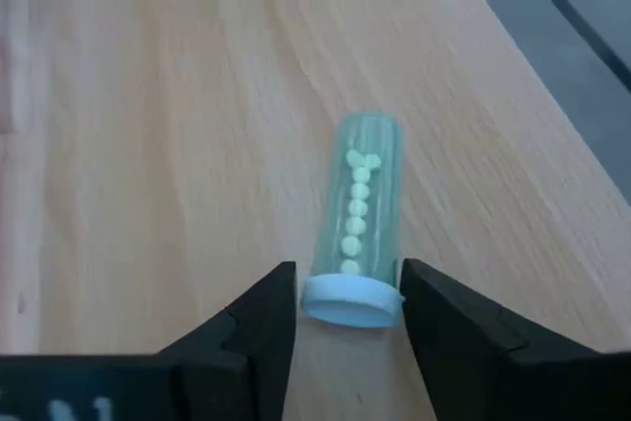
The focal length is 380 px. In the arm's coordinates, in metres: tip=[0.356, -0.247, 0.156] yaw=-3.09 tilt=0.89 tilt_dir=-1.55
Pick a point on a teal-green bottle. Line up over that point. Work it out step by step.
Teal-green bottle: at (360, 216)
Going straight down, the gripper lands at: (350, 275)
Offset right in the image ≈ 0.003 m
Offset up in the image ≈ 0.017 m
Image right, in the arm's axes = (cos(yaw), sin(yaw)) = (cos(-3.09), sin(-3.09)) = (-0.999, -0.052)
Image up, in the arm's axes = (-sin(yaw), cos(yaw)) = (0.052, -0.999)
Move = offset right * image right + offset up * image up = 0.003 * (-0.999, -0.052) + 0.017 * (0.052, -0.999) = (-0.002, -0.017) m
Target = tip + move = (0.356, -0.247) + (-0.002, -0.017) = (0.354, -0.264) m
Length of the move = sqrt((-0.002)^2 + (-0.017)^2) = 0.017 m
Lined up before the move (within 0.02 m)? 0.017 < 0.02, so yes
